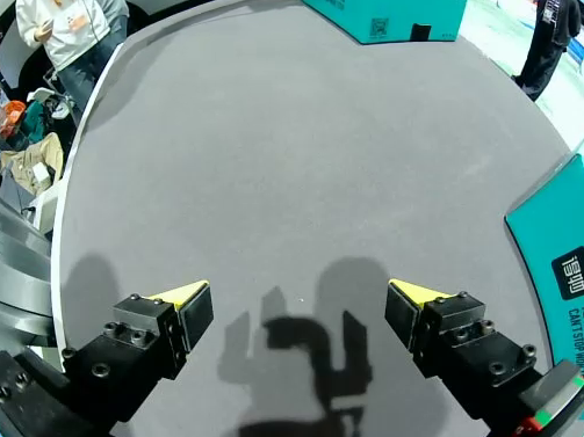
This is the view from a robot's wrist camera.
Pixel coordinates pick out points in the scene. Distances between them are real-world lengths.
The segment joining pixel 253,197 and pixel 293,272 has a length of 92 mm.
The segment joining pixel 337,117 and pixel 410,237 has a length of 179 mm.
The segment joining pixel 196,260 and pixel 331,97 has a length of 277 mm.
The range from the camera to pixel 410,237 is 231 mm.
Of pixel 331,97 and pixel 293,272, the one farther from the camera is pixel 331,97.
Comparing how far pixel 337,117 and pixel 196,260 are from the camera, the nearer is pixel 196,260.
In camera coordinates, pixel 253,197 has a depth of 264 mm.
